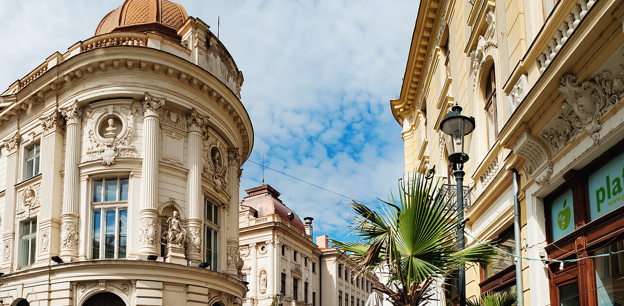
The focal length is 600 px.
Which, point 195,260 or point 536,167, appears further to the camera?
point 195,260

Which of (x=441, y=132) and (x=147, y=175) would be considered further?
(x=147, y=175)

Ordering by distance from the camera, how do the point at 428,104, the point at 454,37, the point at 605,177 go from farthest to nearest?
the point at 428,104 → the point at 454,37 → the point at 605,177

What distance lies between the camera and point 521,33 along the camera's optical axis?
1056cm

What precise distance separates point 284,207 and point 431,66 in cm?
4491

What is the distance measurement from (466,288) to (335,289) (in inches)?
2113

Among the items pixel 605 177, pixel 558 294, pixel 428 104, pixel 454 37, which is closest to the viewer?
pixel 605 177

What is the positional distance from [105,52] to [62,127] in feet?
13.4

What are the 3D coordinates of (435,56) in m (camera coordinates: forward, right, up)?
(21.52, 4.44, 3.46)

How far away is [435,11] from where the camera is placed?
21.1m

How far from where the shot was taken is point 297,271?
6000 centimetres

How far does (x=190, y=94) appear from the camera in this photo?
2752 cm

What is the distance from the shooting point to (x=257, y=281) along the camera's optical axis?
54938 mm

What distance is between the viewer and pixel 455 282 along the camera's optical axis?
60.0 ft

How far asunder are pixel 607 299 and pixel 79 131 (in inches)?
924

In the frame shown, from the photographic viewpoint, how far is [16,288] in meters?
25.5

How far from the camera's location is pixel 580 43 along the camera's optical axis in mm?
7309

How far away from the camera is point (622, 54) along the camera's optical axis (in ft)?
22.8

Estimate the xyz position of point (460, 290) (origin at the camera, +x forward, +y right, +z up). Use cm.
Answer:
(893, 222, -205)

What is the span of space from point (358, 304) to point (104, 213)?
56.6 metres

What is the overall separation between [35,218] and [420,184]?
2290 cm

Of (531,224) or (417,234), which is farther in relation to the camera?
(531,224)

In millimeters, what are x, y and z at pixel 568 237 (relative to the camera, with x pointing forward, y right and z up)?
(8844, 3783, -1243)
